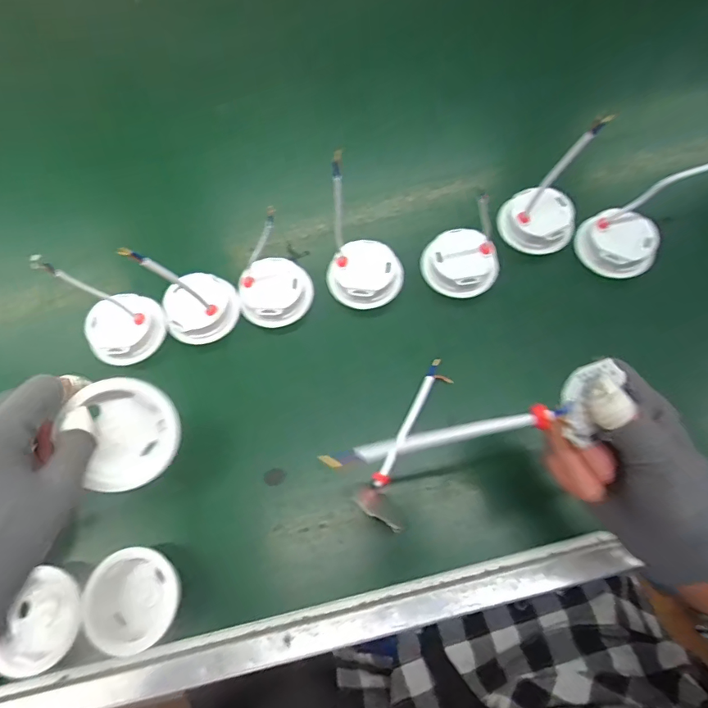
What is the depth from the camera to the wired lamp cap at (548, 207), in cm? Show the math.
Edges: (496, 224), (615, 117)
Real size across the line of sight ≈ 14.8 cm
Size in pixels = √((615 - 496)² + (224 - 117)²) = 160 px
Focal length ≈ 460 px
Depth = focal length · real size / size in pixels = 460 · 14.8 / 160 = 42.5 cm
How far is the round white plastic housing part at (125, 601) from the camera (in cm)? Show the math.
Edges: (130, 547), (130, 656)
Real size across the line of sight ≈ 8.6 cm
Size in pixels = 656 - 547 = 109 px
Depth = focal length · real size / size in pixels = 460 · 8.6 / 109 = 36.3 cm
